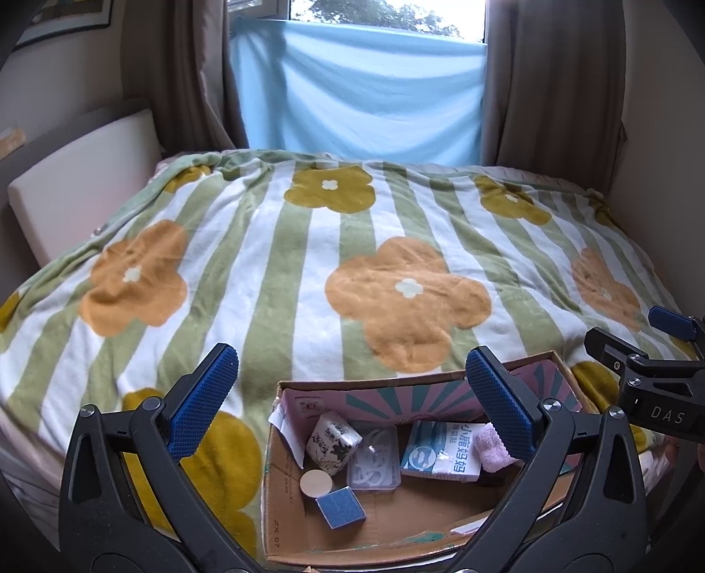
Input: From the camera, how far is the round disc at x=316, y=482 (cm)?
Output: 21.6
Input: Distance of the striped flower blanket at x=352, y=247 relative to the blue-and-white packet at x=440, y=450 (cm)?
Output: 42.1
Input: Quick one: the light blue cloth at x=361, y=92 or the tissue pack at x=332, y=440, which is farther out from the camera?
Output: light blue cloth
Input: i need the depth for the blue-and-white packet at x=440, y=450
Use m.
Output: 0.242
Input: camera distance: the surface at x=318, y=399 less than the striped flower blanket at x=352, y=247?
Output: Yep
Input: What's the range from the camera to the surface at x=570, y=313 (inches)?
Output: 15.5
